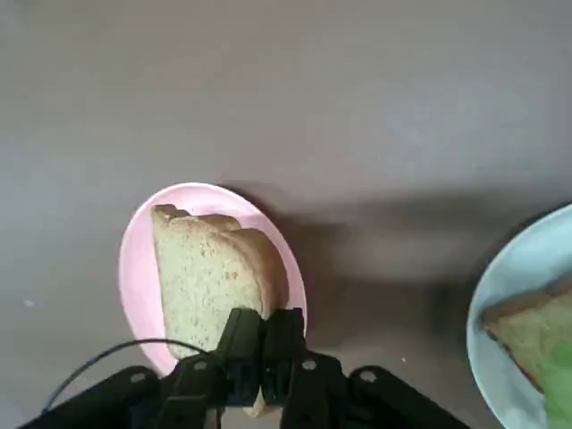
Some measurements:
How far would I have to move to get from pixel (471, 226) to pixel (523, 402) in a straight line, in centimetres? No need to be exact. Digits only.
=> 12
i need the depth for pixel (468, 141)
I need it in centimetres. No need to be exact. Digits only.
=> 22
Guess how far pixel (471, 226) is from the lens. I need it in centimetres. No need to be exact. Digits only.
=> 23
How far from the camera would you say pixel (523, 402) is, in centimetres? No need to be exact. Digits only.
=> 22
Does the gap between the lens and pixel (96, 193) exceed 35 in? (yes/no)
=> no
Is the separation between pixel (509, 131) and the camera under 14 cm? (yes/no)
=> no
